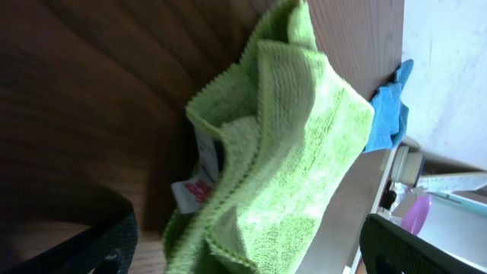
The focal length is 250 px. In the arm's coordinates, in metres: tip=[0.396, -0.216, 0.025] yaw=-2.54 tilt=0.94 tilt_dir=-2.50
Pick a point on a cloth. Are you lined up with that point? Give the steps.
Cloth: pixel (288, 116)
Where the gripper would land, going straight down: (228, 216)
Error right in the picture ≈ 0.031 m
Error up in the picture ≈ 0.036 m
Picture right, in the arm's axes = (cos(yaw), sin(yaw)) = (cos(-2.54), sin(-2.54)) = (-0.824, -0.566)
Picture up, in the arm's axes = (-sin(yaw), cos(yaw)) = (0.566, -0.824)
Move = error right × picture right + error up × picture up = 0.031 × (-0.824, -0.566) + 0.036 × (0.566, -0.824) = (-0.005, -0.047) m
New position = tip + move = (0.396, -0.216) + (-0.005, -0.047) = (0.391, -0.263) m
Distance to move = √((-0.005)² + (-0.047)²) = 0.047 m
Lined up (within 0.02 m)? 0.047 ≥ 0.02, so no
